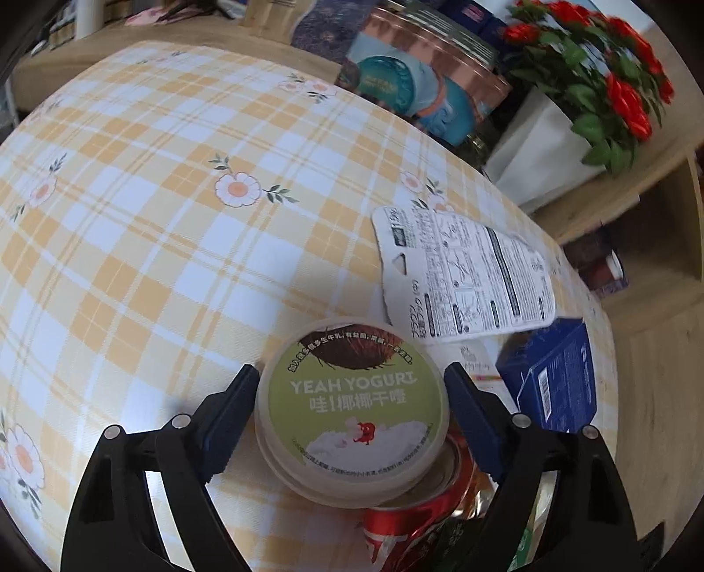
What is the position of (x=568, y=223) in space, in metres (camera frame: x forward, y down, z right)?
(0.342, -0.118, 0.374)

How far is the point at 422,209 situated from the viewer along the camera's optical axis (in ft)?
0.681

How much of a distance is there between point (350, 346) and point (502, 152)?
1.372ft

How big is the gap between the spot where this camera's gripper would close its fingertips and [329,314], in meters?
0.032

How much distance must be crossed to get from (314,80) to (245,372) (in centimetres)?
32.1

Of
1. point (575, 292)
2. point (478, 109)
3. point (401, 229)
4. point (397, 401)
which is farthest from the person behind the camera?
point (575, 292)

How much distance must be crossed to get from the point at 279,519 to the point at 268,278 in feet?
0.426

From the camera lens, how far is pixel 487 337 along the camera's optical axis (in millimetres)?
193

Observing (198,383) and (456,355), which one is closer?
(198,383)

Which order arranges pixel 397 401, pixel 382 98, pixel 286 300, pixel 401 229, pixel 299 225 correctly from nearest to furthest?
pixel 397 401 → pixel 286 300 → pixel 299 225 → pixel 401 229 → pixel 382 98

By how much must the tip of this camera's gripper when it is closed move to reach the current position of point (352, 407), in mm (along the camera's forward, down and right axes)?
(-31, 10, 1)

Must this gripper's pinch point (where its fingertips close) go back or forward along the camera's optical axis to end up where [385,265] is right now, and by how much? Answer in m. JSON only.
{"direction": "forward", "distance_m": 0.043}

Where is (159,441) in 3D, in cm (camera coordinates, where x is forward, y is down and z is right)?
(5.6, 4.4, -5.6)

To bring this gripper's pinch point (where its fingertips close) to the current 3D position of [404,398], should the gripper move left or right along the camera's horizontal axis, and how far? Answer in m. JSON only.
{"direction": "right", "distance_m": 0.022}

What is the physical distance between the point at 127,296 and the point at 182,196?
70mm

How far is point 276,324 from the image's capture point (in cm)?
13.6

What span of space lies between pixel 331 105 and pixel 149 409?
299 mm

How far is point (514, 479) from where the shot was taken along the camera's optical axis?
4.7cm

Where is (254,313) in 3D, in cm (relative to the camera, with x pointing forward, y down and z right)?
(13.3, 1.1, -4.9)

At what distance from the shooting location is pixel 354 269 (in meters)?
0.168

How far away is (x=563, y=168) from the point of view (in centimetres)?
27.3

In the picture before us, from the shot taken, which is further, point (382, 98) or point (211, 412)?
point (382, 98)

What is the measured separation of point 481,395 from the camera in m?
0.087

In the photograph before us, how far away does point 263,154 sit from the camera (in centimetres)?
17.3

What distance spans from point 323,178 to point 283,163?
32 millimetres

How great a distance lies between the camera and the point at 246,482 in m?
0.099

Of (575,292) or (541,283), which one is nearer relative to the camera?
(541,283)
